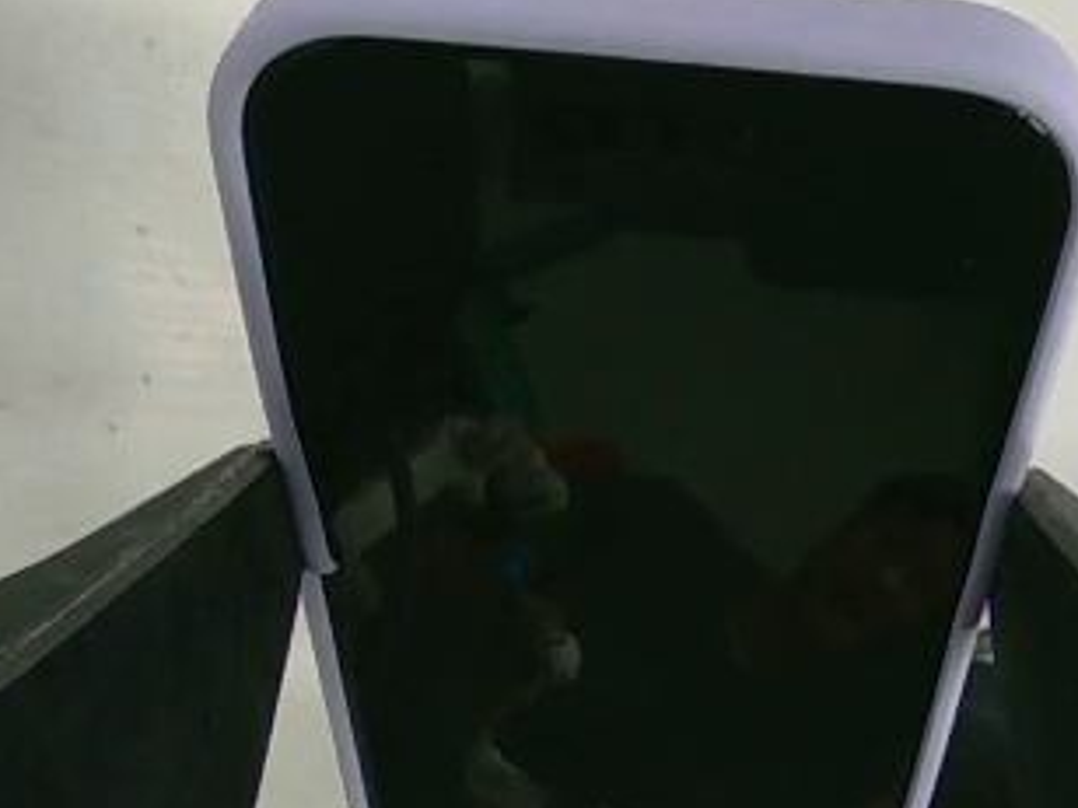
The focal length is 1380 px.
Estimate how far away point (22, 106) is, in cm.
23.4
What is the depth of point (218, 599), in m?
0.121
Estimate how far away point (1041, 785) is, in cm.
12.2
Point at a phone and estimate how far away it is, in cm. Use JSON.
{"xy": [663, 288], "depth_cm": 12.4}
